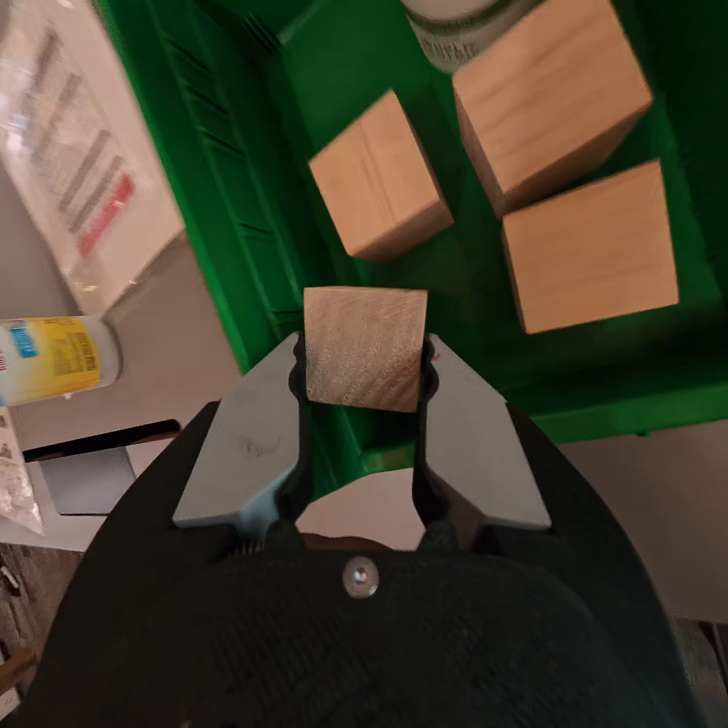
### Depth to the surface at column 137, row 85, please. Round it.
Roughly 13 cm from the viewpoint.

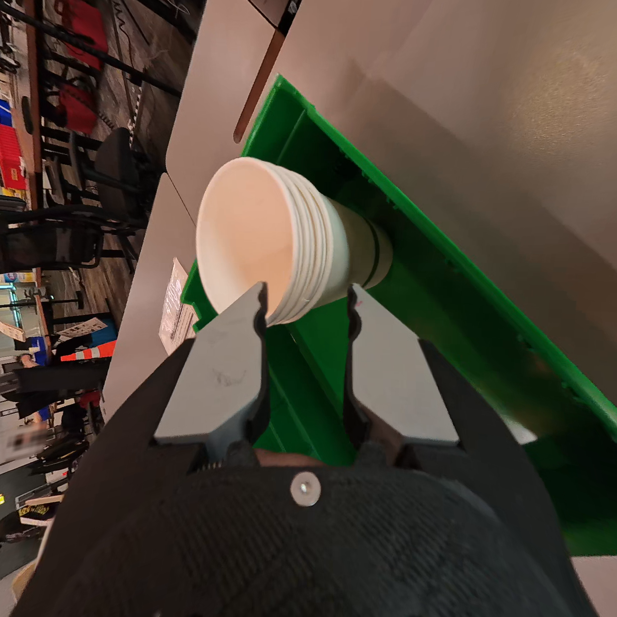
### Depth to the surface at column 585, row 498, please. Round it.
Roughly 14 cm from the viewpoint.

